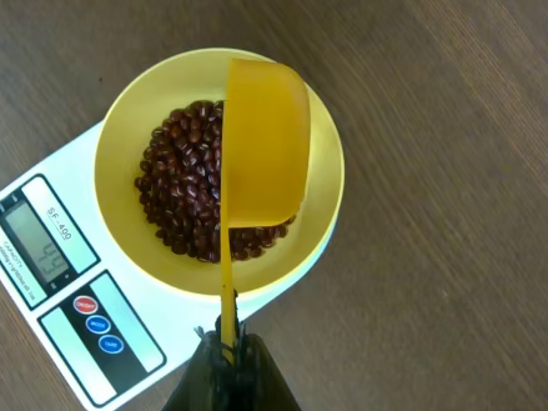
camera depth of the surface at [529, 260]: 29.7 centimeters
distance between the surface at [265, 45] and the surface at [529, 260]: 23.9 centimeters
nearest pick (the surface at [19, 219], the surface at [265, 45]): the surface at [19, 219]
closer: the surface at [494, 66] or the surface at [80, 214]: the surface at [80, 214]
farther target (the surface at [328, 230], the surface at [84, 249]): the surface at [84, 249]
